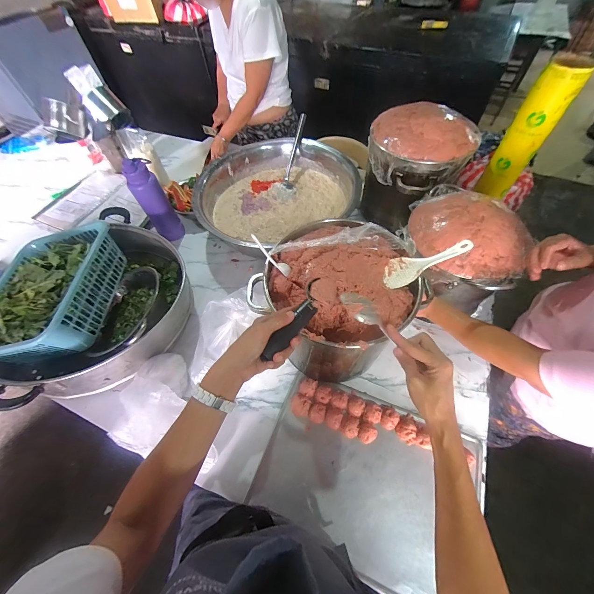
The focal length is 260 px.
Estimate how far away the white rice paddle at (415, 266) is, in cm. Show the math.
Edge pixels: (384, 272), (472, 248)
True size: about 17.8 cm
Apparent size = sqrt((472 - 384)^2 + (272 - 248)^2) = 91 px
Distance = focal length * true size / apparent size = 260 * 17.8 / 91 = 50.9 cm
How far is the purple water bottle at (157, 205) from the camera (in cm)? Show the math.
Edge pixels: (127, 158), (177, 241)
True size: about 33.0 cm
Apparent size = sqrt((177 - 127)^2 + (241 - 158)^2) = 97 px
Distance = focal length * true size / apparent size = 260 * 33.0 / 97 = 88.5 cm
